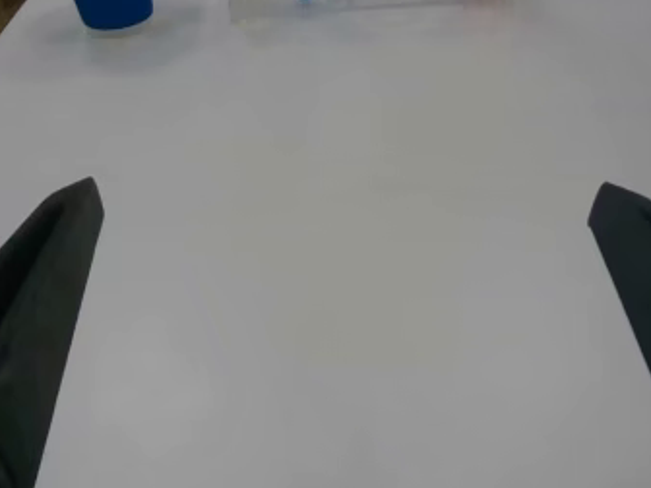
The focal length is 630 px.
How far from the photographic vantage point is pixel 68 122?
15.89 inches

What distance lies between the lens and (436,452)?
239mm

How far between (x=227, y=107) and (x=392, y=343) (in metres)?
0.21

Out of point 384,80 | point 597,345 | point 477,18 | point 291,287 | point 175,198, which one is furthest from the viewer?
point 477,18

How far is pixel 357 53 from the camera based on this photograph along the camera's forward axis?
46.2cm

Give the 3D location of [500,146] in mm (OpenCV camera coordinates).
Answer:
(104, -58, 376)

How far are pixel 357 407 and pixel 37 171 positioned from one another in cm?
24.4

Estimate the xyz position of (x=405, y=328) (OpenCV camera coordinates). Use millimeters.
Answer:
(35, 37, 281)

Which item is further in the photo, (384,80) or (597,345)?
(384,80)

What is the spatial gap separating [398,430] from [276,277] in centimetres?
9.6

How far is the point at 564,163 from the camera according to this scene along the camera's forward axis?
0.36 m

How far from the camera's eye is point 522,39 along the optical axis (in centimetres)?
47.1

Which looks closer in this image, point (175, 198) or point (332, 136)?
point (175, 198)

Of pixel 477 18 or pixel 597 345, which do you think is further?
pixel 477 18

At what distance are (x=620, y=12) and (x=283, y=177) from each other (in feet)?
1.07

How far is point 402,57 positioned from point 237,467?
32.4 centimetres

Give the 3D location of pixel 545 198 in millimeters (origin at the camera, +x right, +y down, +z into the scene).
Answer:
(118, -25, 341)

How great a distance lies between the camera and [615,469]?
233 mm

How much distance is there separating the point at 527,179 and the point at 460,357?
131 millimetres

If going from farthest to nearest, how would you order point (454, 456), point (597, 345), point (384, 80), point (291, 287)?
1. point (384, 80)
2. point (291, 287)
3. point (597, 345)
4. point (454, 456)

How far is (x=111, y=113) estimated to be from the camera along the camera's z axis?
41.0 cm

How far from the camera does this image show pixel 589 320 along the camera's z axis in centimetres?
28.2

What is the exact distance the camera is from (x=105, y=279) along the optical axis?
304 mm
